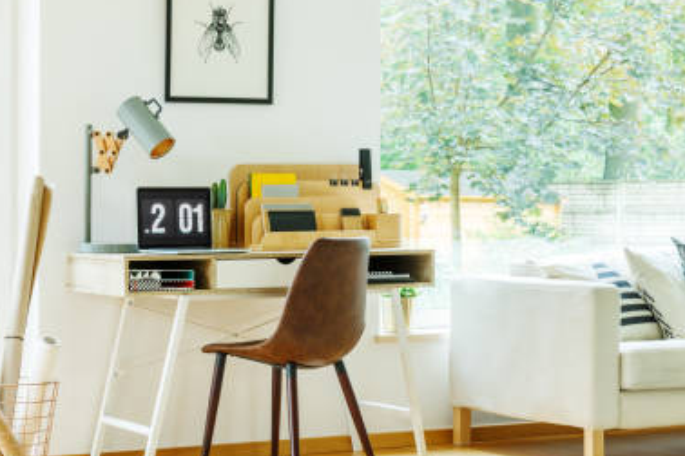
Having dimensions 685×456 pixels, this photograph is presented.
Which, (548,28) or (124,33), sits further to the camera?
(548,28)

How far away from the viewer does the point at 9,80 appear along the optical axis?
16.5 ft

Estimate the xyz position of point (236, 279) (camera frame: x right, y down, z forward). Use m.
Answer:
(-0.34, 0.16, 4.64)

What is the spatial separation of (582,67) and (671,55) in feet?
1.56

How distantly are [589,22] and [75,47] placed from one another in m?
2.31

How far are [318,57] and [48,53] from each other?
1.01 m

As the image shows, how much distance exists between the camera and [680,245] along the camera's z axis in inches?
227

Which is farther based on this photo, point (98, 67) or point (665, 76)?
point (665, 76)

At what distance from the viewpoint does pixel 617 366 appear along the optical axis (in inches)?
194

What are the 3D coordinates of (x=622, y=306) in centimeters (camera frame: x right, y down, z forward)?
(105, 30, 551)

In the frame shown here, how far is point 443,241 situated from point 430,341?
0.48 metres

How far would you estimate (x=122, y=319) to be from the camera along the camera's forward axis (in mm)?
4831

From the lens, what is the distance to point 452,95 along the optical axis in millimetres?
5875

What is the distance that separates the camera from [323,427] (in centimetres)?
531

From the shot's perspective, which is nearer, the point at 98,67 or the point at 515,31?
the point at 98,67

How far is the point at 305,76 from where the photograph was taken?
5.31 m

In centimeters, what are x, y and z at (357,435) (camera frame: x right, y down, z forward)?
(5, 73, 513)

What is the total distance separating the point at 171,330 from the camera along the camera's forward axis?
5.05 metres

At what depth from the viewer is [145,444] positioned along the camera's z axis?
16.3ft

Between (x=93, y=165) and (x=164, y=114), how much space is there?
33 cm

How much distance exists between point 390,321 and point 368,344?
148 mm
